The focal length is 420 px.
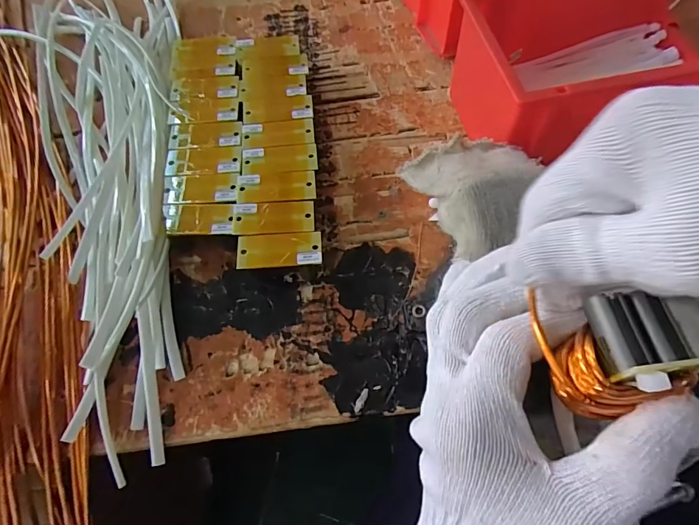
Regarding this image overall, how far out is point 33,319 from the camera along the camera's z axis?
0.349m

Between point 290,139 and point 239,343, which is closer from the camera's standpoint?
point 239,343

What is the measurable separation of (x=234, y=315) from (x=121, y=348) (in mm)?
94

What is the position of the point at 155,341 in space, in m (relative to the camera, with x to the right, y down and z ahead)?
(-0.157, 0.064, 0.340)

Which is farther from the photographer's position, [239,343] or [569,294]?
[239,343]

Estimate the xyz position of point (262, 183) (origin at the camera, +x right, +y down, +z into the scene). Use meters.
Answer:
(-0.080, -0.072, 0.385)

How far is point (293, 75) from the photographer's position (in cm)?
45.0

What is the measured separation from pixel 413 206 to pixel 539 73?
0.688ft

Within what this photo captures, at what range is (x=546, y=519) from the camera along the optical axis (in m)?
0.164

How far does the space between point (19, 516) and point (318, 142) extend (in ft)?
1.343

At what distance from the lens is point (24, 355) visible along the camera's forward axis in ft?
1.097

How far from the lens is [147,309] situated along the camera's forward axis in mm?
340

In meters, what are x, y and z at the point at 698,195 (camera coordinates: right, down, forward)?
(0.108, -0.021, 0.130)

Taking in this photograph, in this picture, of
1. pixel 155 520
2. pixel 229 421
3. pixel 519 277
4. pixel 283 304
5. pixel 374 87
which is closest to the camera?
pixel 519 277

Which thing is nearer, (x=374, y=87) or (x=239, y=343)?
(x=239, y=343)

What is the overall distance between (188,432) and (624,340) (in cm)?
30.0

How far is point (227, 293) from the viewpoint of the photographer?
370 mm

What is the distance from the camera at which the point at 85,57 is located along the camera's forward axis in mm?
489

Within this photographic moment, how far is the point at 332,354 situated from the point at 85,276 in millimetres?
224

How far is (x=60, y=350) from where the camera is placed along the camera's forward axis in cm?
33.1

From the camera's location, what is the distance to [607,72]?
433 millimetres

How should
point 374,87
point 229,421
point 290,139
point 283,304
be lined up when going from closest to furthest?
point 229,421 < point 283,304 < point 290,139 < point 374,87
